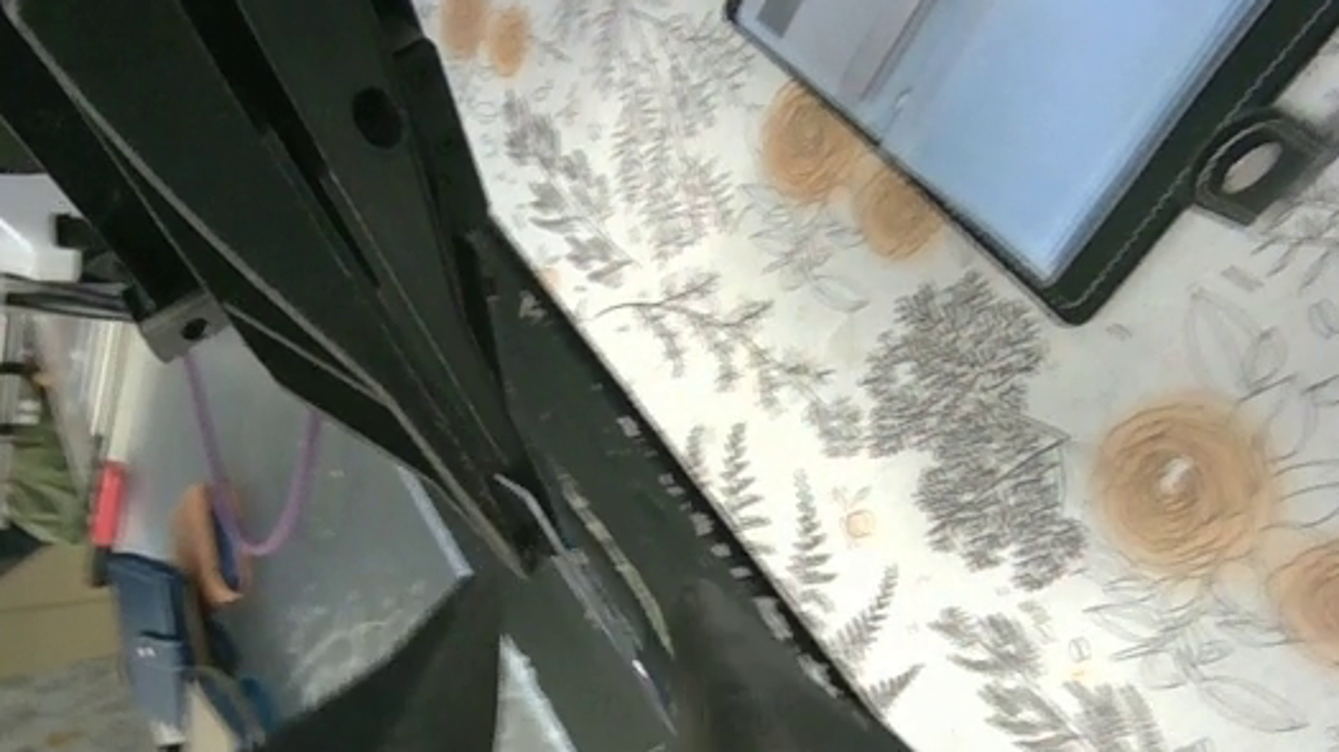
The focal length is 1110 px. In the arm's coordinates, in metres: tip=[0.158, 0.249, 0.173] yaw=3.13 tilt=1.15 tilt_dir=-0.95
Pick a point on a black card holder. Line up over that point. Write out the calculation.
Black card holder: at (1238, 151)
Spot straight below the gripper: (1174, 515)
Gap right in the picture: about 0.015 m
Gap up in the picture: about 0.079 m
Picture right, in the arm's axes = (cos(yaw), sin(yaw)) = (cos(3.13), sin(3.13)) = (-1.000, 0.012)
Picture up, in the arm's axes = (-sin(yaw), cos(yaw)) = (-0.012, -1.000)
Move = gap right * picture right + gap up * picture up = 0.015 * (-1.000, 0.012) + 0.079 * (-0.012, -1.000) = (-0.016, -0.079) m
Target = tip + move = (0.158, 0.249) + (-0.016, -0.079) = (0.142, 0.170) m
Distance to move = sqrt((-0.016)^2 + (-0.079)^2) = 0.081 m
Lined up to begin with (within 0.02 m)? 0.081 >= 0.02, so no
